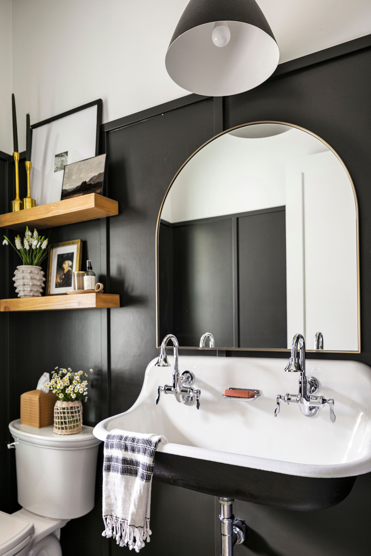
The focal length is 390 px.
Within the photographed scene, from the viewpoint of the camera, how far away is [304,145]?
1325 millimetres

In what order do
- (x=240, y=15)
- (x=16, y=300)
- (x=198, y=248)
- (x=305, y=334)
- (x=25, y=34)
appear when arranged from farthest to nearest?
1. (x=25, y=34)
2. (x=16, y=300)
3. (x=198, y=248)
4. (x=305, y=334)
5. (x=240, y=15)

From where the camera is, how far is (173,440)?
1404mm

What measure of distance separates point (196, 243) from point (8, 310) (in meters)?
1.01

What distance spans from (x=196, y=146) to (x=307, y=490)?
4.11 ft

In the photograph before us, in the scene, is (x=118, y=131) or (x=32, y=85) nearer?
(x=118, y=131)

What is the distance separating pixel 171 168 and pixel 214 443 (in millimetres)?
1086

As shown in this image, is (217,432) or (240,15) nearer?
(240,15)

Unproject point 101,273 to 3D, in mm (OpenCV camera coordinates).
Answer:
(-385, -21, 1775)

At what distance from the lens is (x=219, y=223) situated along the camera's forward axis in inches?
58.4

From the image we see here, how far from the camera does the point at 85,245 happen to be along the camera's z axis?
6.06 ft

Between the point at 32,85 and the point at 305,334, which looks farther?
the point at 32,85

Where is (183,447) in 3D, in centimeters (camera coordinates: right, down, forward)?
(0, 44, 101)

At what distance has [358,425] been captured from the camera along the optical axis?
3.67 ft

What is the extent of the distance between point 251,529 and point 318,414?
512 millimetres

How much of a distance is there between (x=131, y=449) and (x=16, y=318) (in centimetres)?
129

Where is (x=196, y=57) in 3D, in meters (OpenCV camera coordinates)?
(0.04, -0.73, 1.29)

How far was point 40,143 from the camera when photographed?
6.70 feet

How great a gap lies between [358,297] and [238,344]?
44 cm

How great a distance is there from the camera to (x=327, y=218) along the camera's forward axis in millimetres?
1281

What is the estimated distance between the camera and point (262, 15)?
1168mm

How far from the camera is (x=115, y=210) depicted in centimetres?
172

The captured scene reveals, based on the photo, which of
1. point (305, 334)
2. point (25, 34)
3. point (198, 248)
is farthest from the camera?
point (25, 34)
